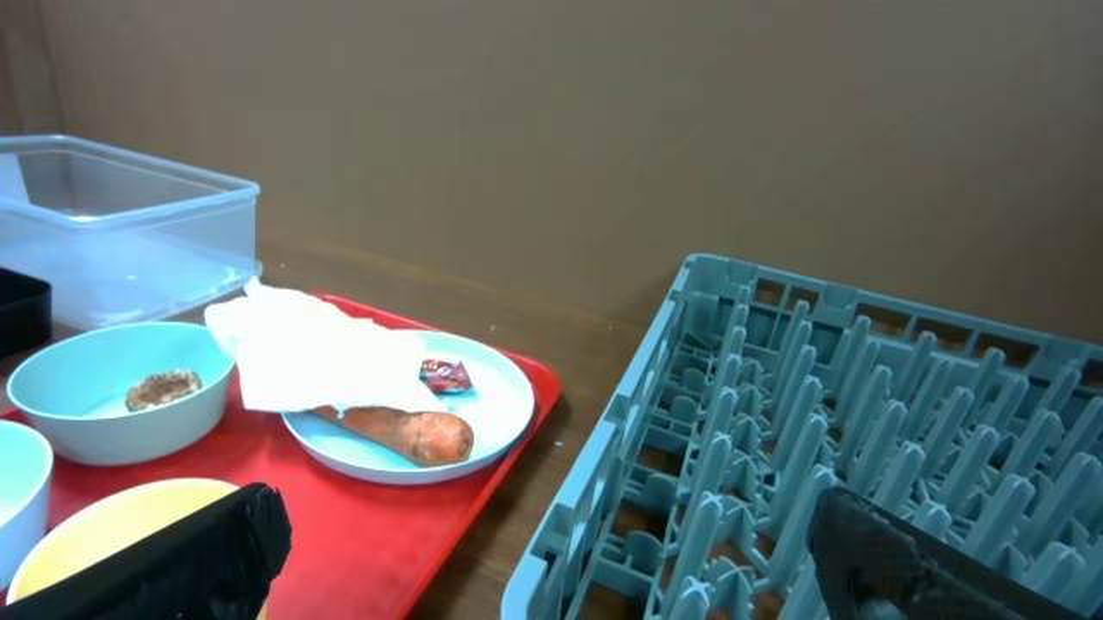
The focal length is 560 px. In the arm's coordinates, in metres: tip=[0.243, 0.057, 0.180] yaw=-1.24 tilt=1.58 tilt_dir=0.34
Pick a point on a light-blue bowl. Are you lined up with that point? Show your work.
Light-blue bowl: pixel (71, 384)
Going straight down, the gripper lands: below the picture
Error right in the picture ≈ -0.294 m
Error up in the picture ≈ 0.237 m
Picture right, in the arm's axes = (cos(yaw), sin(yaw)) = (cos(-1.24), sin(-1.24)) = (0.325, -0.946)
Picture up, in the arm's axes = (-sin(yaw), cos(yaw)) = (0.946, 0.325)
Move = error right × picture right + error up × picture up = -0.294 × (0.325, -0.946) + 0.237 × (0.946, 0.325) = (0.129, 0.355) m
New position = tip + move = (0.243, 0.057) + (0.129, 0.355) = (0.372, 0.412) m
Distance to move = √(0.129² + 0.355²) = 0.378 m
Lined up (within 0.02 m)? 0.378 ≥ 0.02, so no
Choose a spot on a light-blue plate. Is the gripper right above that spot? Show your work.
Light-blue plate: pixel (495, 405)
Going straight down, the gripper lands: below the picture
Error right in the picture ≈ -0.017 m
Error up in the picture ≈ 0.302 m
Picture right, in the arm's axes = (cos(yaw), sin(yaw)) = (cos(-1.24), sin(-1.24)) = (0.325, -0.946)
Picture up, in the arm's axes = (-sin(yaw), cos(yaw)) = (0.946, 0.325)
Move = error right × picture right + error up × picture up = -0.017 × (0.325, -0.946) + 0.302 × (0.946, 0.325) = (0.280, 0.114) m
New position = tip + move = (0.243, 0.057) + (0.280, 0.114) = (0.523, 0.171) m
Distance to move = √(0.280² + 0.114²) = 0.302 m
Lined up (within 0.02 m)? 0.302 ≥ 0.02, so no
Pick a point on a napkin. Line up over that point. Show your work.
Napkin: pixel (319, 359)
Going straight down, the gripper lands: below the picture
Error right in the picture ≈ -0.136 m
Error up in the picture ≈ 0.252 m
Picture right, in the arm's axes = (cos(yaw), sin(yaw)) = (cos(-1.24), sin(-1.24)) = (0.325, -0.946)
Picture up, in the arm's axes = (-sin(yaw), cos(yaw)) = (0.946, 0.325)
Move = error right × picture right + error up × picture up = -0.136 × (0.325, -0.946) + 0.252 × (0.946, 0.325) = (0.194, 0.211) m
New position = tip + move = (0.243, 0.057) + (0.194, 0.211) = (0.437, 0.268) m
Distance to move = √(0.194² + 0.211²) = 0.287 m
Lined up already (within 0.02 m)? 0.287 ≥ 0.02, so no
